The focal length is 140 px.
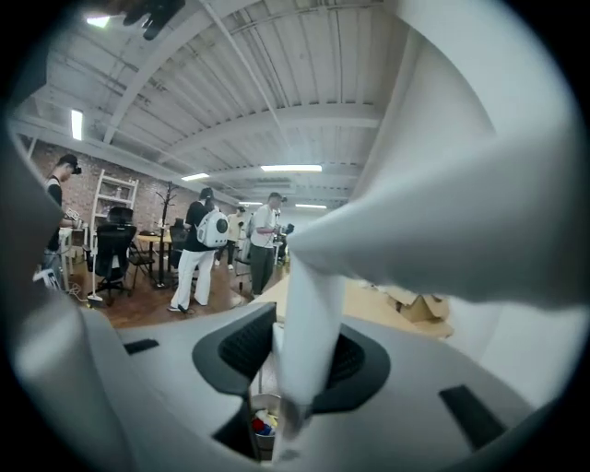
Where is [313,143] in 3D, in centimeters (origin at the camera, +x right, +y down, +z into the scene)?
(41.1, -186.7, 254.2)

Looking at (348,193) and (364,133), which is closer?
(364,133)

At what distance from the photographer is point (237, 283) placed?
2.69 meters

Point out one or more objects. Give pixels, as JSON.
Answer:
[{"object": "trash can", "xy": [265, 423]}]

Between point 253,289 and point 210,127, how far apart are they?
124.27 inches

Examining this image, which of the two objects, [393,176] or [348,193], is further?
[348,193]

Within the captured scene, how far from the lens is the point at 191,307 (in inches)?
58.36

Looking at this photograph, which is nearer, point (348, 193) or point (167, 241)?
point (167, 241)

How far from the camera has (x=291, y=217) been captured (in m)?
4.95

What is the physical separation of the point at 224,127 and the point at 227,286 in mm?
2948

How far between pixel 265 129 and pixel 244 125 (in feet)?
1.23

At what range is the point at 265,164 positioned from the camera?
3.66 m

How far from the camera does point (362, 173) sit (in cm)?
268.4

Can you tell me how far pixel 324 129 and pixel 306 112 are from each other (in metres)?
0.65

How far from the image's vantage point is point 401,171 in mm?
1120

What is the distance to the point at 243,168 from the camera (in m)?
3.86

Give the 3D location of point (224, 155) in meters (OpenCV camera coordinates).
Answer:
(-1.856, -2.116, 3.208)

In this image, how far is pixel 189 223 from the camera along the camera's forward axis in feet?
4.46
